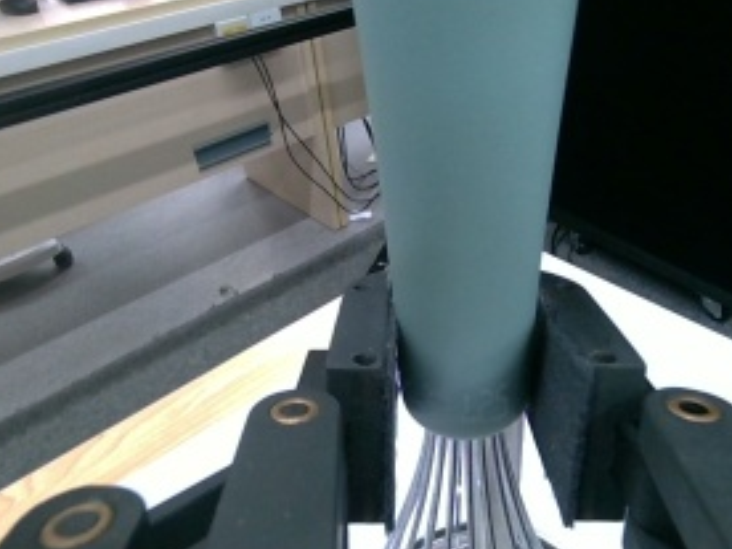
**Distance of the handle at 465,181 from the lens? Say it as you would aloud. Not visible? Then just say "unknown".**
Seven centimetres

